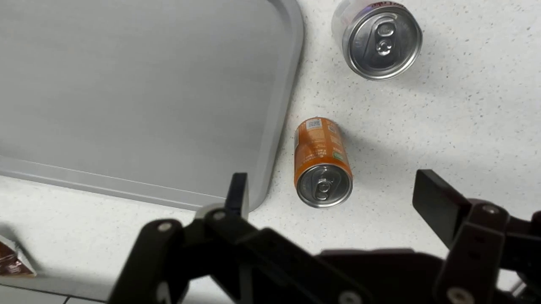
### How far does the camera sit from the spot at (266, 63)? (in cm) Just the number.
34.0

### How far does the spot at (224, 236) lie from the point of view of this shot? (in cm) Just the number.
9.9

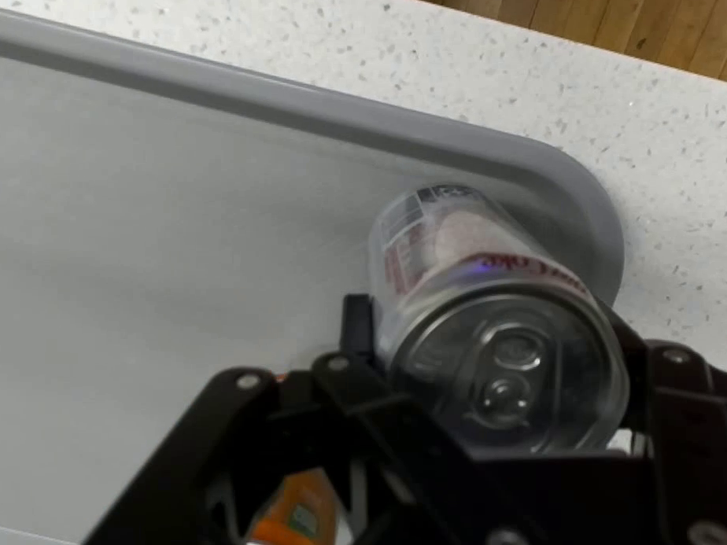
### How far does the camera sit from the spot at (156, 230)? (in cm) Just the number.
26.4

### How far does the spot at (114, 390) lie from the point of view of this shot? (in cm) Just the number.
29.6

